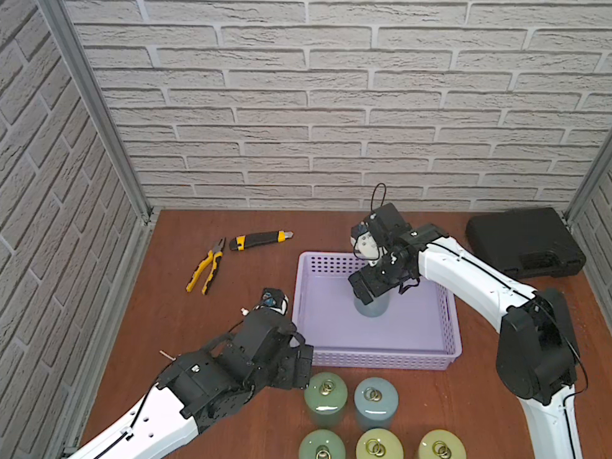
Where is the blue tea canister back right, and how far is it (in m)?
(375, 399), 0.809 m
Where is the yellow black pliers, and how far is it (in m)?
(213, 258), 1.106 m
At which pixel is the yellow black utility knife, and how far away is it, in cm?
(236, 243), 113.9 cm
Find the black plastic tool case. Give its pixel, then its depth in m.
(534, 242), 1.100 m
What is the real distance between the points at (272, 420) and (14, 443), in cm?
44.3
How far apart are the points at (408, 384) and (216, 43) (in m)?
0.798
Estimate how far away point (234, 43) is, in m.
0.910
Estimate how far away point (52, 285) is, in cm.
87.2
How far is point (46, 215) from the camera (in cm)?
84.5
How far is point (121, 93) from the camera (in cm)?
100.2
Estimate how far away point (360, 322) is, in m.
1.019
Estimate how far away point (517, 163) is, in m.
1.149
